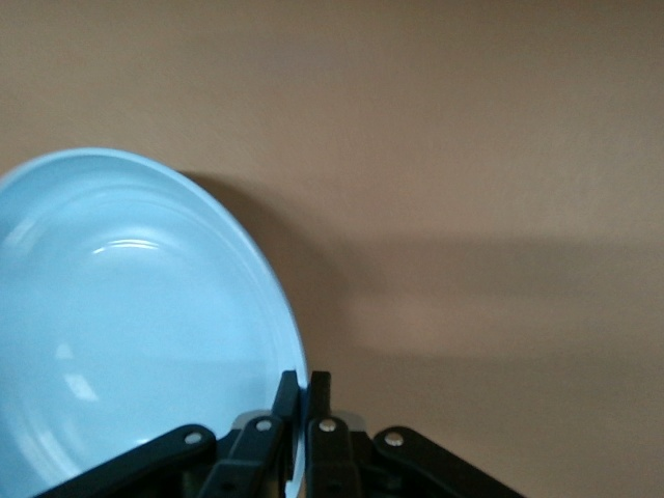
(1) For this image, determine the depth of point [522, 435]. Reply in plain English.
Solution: The depth of point [522, 435] is 20.7 cm.
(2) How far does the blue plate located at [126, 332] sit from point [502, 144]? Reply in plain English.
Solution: distance from point [502, 144] to the blue plate located at [126, 332] is roughly 19.9 cm
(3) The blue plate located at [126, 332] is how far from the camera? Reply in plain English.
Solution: Seen from the camera, the blue plate located at [126, 332] lies at a depth of 18.4 cm.
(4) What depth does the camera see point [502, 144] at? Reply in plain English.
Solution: The camera sees point [502, 144] at a depth of 19.4 cm.
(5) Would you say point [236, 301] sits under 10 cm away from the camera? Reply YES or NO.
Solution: NO
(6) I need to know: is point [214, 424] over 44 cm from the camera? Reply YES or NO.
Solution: NO
